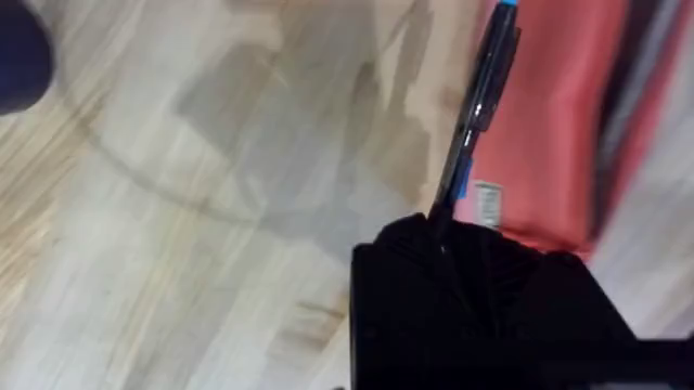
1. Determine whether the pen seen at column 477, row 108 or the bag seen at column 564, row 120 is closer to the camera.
pen
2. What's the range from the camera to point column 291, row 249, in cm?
30.5
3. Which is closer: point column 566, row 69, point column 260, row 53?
point column 566, row 69
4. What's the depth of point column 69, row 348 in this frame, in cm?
30.5
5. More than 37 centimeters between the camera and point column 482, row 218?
no
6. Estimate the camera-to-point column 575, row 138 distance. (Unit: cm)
22.0
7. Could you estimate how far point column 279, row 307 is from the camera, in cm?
32.3
